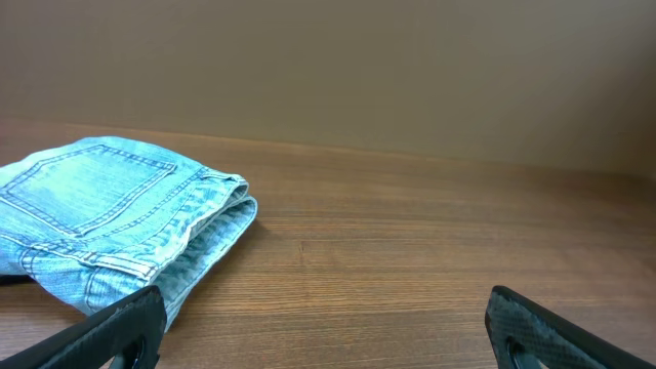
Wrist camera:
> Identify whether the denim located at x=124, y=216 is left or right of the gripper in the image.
left
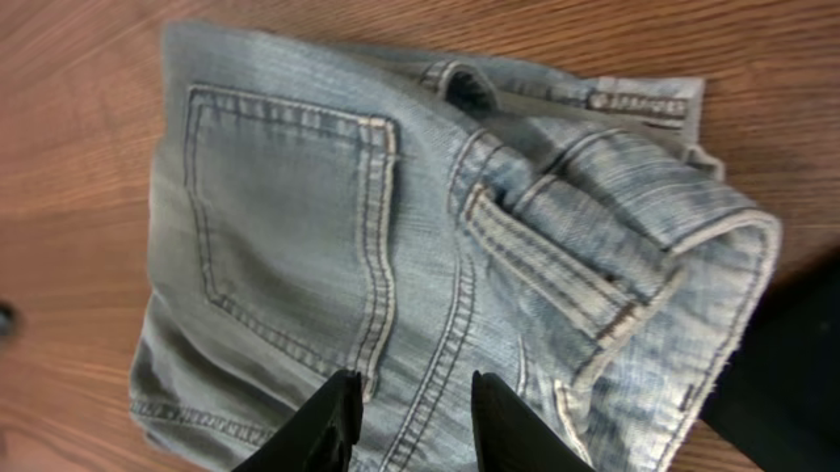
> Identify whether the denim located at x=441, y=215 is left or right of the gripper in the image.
right
